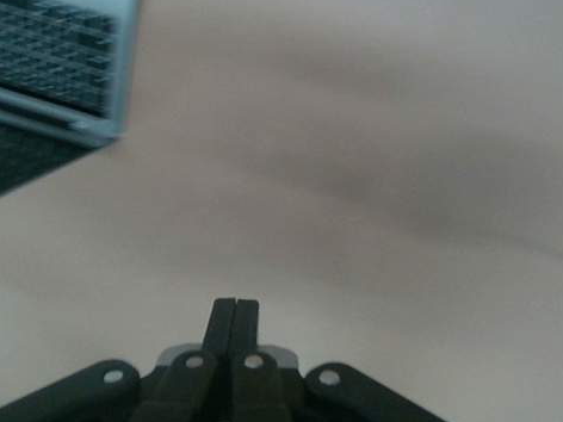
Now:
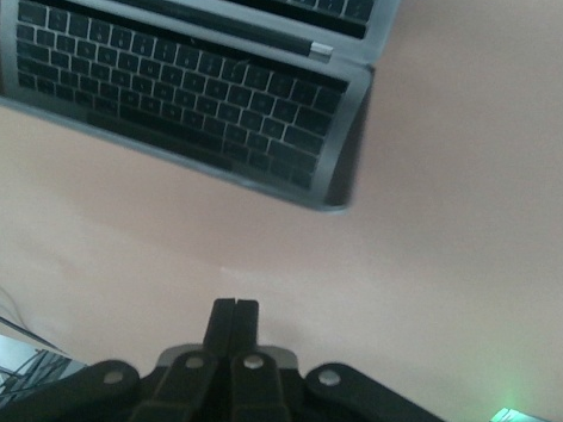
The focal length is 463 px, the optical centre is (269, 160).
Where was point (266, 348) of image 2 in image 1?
on the gripper
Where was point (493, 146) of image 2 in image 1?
[207, 193]
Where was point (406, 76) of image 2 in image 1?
[141, 145]
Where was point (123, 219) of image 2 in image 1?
out of view
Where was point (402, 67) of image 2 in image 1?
[137, 139]
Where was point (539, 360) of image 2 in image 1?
hidden
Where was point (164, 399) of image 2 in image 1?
on the gripper
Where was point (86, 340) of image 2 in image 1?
out of view
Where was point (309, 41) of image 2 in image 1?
[72, 121]
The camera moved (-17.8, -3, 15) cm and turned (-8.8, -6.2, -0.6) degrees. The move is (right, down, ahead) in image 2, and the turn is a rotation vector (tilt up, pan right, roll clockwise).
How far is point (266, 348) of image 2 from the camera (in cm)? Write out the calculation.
In image 1: it moves with the camera, so can't triangulate
Depth by eye ≈ 13.4 cm
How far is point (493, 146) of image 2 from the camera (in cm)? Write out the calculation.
In image 1: (207, 193)
Lens distortion: small
With the camera's turn undone = (207, 193) rotated by (8.8, 6.2, 0.6) degrees = (258, 121)
Parallax in x = 258 − 493 = -235 px
Pixels from centre = 258 − 269 = -11 px
Depth = (focal length × move right − pixels from centre × move ahead) / parallax = (463 × (-17.8) − (-11) × 15) / (-235) = (-8241.4 − (-165)) / (-235) = -8076.4 / (-235) = 34.4 cm
